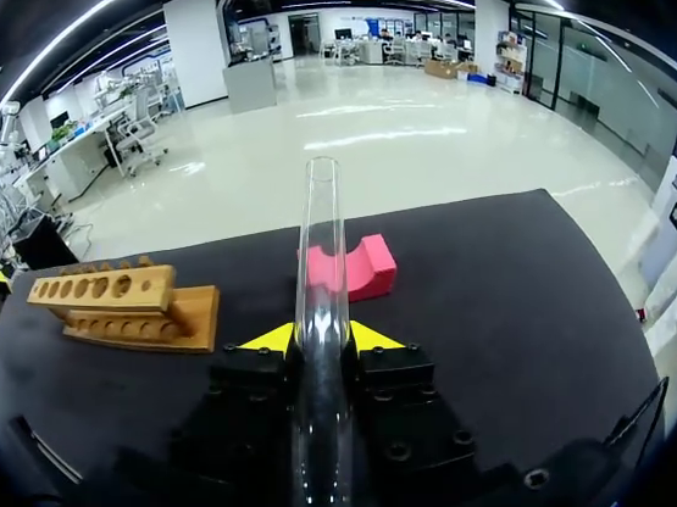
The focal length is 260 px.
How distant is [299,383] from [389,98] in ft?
12.656

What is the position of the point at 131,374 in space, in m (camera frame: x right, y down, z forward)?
(-0.201, 0.127, 0.171)

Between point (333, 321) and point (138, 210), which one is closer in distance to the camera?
point (333, 321)

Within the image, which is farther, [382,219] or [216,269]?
[382,219]

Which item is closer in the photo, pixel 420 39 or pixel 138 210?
pixel 138 210

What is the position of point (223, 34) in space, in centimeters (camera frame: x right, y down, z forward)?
(-205.0, -389.5, 301.8)

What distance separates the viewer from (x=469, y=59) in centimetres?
430.6

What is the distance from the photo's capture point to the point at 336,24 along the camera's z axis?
446.0 centimetres

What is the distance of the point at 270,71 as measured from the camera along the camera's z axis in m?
2.757

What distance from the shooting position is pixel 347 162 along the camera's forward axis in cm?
197.7

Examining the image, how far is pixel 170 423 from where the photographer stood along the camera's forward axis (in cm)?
14.8

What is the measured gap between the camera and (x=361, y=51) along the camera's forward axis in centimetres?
473.3

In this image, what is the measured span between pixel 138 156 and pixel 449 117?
12.737ft

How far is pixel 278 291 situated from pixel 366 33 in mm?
7148

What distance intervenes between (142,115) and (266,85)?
1.735 metres

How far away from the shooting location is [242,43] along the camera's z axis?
3603 millimetres

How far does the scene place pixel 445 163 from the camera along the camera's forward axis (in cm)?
195.2

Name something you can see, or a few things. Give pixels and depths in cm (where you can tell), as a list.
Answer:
- wooden rack [121,301]: 13.5 cm
- pink holder block [353,268]
- clear glass test tube [321,240]
